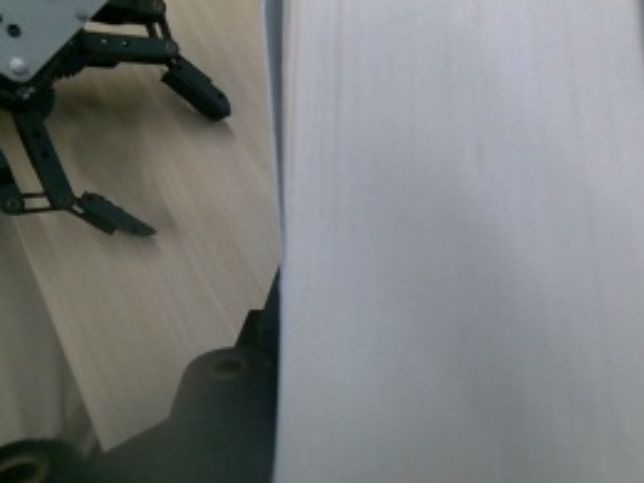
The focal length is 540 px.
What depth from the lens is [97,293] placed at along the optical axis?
310 millimetres

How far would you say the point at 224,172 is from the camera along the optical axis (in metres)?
0.327

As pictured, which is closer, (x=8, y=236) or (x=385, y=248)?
(x=385, y=248)

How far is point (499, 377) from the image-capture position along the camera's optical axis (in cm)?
6.2

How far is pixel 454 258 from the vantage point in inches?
2.64

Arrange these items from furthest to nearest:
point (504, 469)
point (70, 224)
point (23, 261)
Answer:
point (23, 261) > point (70, 224) > point (504, 469)

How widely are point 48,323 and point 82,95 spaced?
153mm

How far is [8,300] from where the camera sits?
1.236ft

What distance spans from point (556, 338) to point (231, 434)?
0.137 ft

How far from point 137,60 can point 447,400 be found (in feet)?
0.961

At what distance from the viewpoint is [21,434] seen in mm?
369

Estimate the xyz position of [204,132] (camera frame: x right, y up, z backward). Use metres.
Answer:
(-0.072, 0.067, -0.339)

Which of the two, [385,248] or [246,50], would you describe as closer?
[385,248]

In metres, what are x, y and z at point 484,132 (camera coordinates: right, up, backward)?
(0.022, 0.015, -0.071)

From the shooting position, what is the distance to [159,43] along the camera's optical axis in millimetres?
301

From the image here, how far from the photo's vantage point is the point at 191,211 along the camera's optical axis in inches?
12.63

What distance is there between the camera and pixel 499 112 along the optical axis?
2.81 inches

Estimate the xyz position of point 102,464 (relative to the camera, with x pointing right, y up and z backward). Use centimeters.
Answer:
(-2.7, -2.8, -6.8)

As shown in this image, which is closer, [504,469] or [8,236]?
[504,469]

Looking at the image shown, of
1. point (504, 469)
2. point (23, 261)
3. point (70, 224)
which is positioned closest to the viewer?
point (504, 469)

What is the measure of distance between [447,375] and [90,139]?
1.089 ft

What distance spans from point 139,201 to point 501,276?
29.3cm

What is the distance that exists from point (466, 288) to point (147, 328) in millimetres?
263
